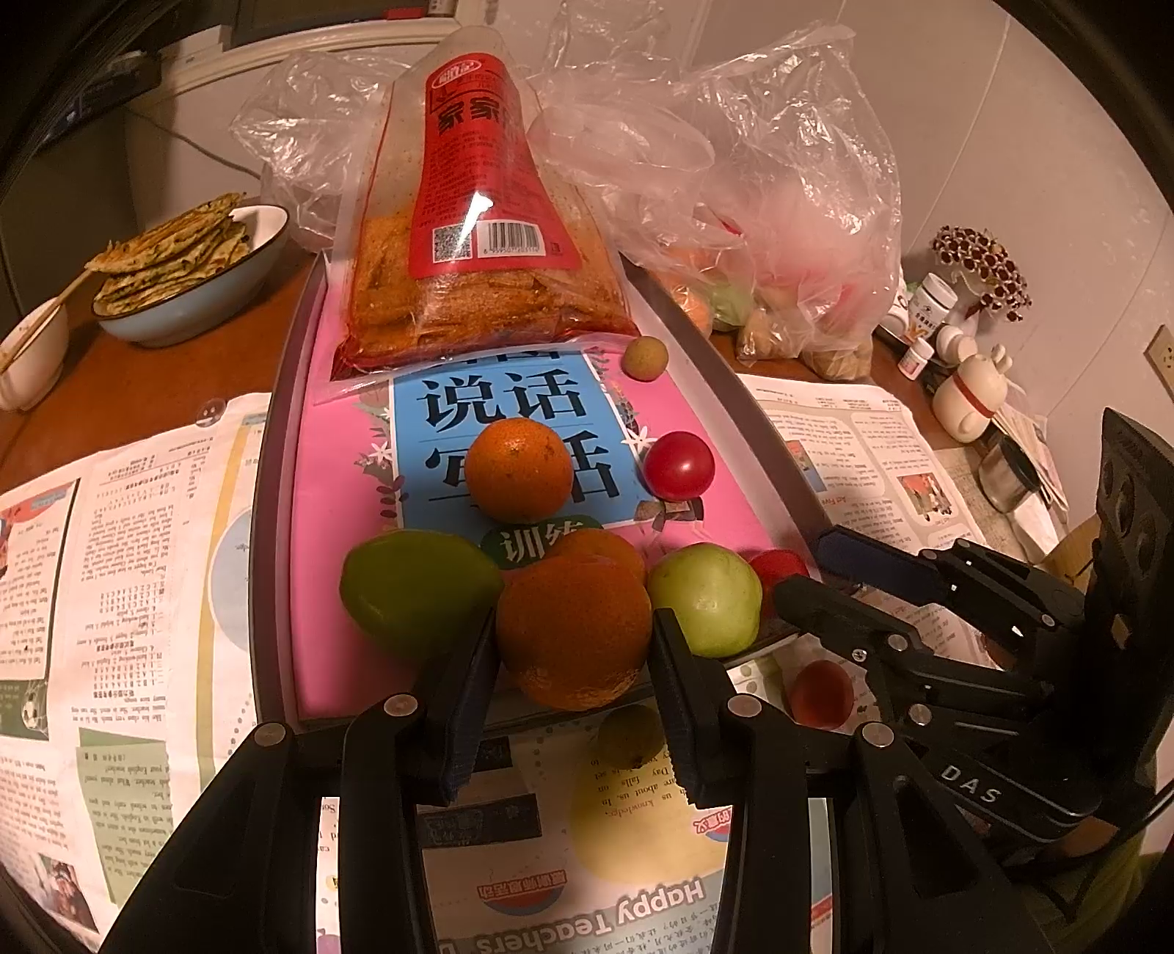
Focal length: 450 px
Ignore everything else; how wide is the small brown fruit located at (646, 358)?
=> 26 millimetres
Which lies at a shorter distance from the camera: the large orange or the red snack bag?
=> the large orange
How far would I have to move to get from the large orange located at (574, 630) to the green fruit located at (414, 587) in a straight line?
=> 52 millimetres
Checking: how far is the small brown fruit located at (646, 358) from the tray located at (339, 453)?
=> 170 millimetres
